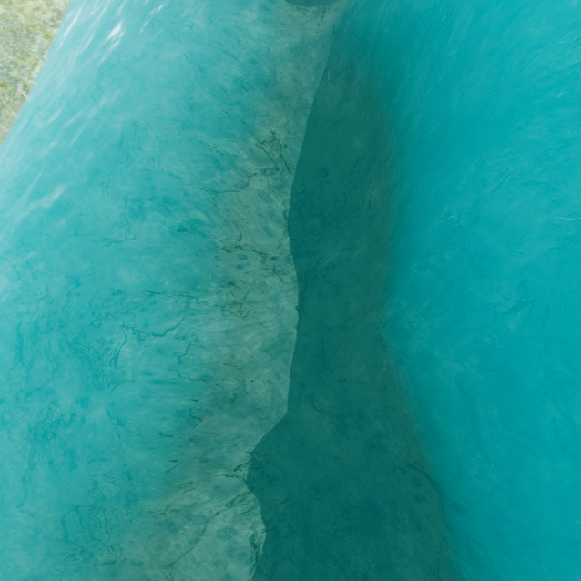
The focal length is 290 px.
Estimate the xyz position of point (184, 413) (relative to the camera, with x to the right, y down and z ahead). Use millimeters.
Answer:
(-2885, 3352, 7928)

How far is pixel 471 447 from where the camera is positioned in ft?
13.7

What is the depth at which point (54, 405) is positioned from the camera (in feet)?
25.2

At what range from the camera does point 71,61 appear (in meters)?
9.00

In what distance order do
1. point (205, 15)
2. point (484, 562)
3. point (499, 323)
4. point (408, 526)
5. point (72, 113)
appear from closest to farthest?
point (499, 323) < point (484, 562) < point (408, 526) < point (72, 113) < point (205, 15)

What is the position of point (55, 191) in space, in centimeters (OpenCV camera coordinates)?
(-693, -291, 858)

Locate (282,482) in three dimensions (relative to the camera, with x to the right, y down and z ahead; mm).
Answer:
(-261, 6485, 9871)

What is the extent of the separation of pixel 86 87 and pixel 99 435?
33.1 feet

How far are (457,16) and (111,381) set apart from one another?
10517mm

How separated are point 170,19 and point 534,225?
1245 centimetres

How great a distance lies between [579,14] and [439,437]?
601 centimetres

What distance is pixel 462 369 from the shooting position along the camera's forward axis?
14.0ft

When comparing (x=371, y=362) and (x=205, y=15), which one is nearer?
(x=371, y=362)

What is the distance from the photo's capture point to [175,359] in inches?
307

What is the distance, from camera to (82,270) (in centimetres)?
828

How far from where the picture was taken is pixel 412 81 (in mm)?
6579

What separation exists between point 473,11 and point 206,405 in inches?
399

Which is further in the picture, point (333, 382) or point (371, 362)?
point (333, 382)

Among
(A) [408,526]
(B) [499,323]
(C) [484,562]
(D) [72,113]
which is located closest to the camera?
(B) [499,323]

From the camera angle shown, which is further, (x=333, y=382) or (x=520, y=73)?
(x=333, y=382)

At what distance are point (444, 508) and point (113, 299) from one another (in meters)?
8.86

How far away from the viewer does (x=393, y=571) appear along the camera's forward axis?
8043mm

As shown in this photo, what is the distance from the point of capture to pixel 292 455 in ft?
31.8
